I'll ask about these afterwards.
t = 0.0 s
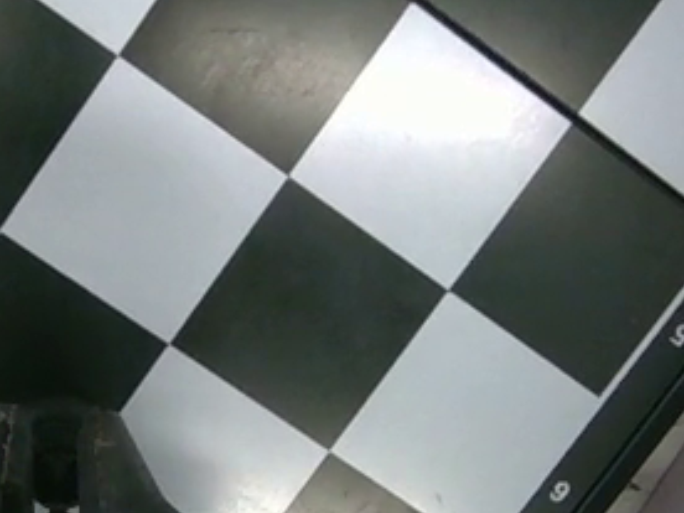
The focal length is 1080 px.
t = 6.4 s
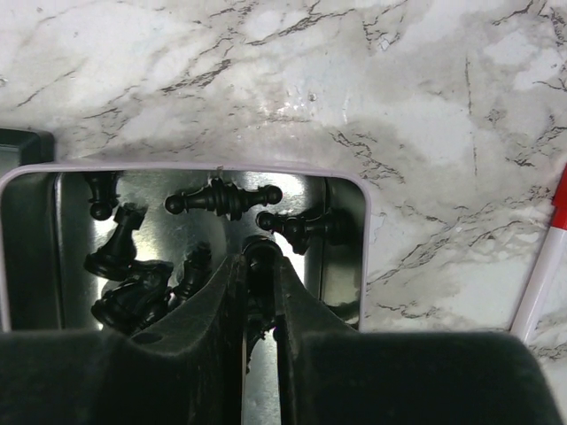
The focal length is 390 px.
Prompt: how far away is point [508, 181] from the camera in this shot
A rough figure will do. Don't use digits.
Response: eight inches

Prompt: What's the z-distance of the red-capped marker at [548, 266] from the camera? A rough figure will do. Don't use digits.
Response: eight inches

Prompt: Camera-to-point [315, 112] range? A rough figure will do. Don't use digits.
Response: seven inches

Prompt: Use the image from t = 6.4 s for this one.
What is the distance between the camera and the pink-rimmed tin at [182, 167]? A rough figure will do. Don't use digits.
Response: six inches

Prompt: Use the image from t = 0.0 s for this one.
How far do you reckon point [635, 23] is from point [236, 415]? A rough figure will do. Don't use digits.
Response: three inches

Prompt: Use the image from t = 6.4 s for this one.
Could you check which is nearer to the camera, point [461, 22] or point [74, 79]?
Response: point [74, 79]

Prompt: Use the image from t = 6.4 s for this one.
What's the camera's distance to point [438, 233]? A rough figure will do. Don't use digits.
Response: eight inches

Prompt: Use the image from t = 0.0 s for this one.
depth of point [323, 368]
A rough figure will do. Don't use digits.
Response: seven inches

